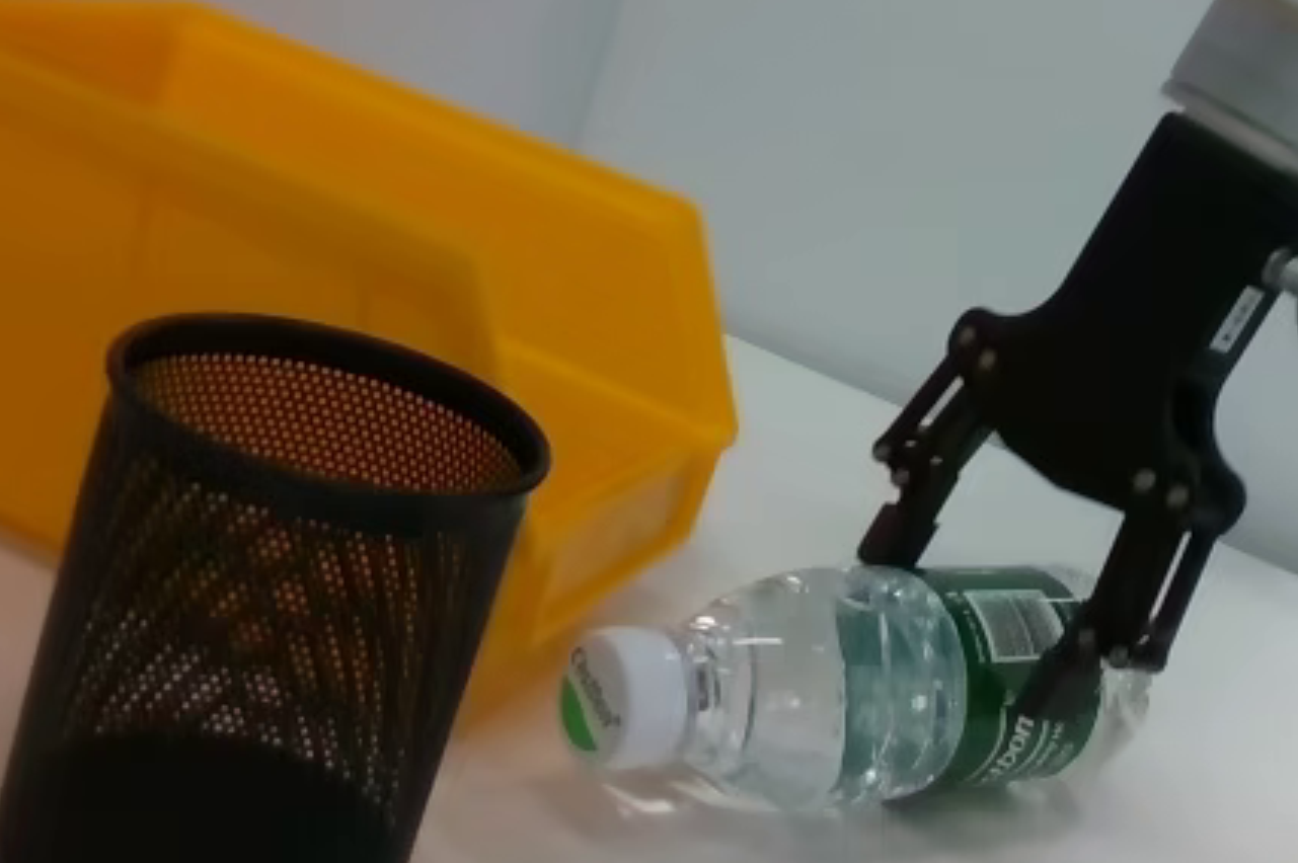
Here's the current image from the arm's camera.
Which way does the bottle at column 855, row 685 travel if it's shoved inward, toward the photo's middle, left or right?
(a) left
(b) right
(a) left
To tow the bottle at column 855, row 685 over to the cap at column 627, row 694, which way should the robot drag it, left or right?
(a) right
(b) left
(b) left
